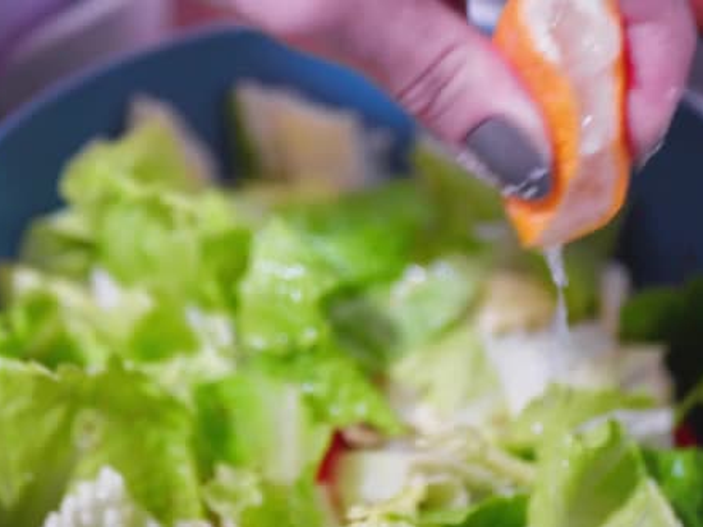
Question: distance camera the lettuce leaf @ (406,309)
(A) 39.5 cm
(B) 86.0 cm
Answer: A

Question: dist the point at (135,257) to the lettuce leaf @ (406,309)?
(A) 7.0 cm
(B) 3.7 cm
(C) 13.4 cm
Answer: A

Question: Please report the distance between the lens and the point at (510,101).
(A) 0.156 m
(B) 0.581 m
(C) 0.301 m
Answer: C

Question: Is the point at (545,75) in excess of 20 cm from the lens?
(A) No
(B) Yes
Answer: B

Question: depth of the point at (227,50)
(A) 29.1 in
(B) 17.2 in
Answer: B

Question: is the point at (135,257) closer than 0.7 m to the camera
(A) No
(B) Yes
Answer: B

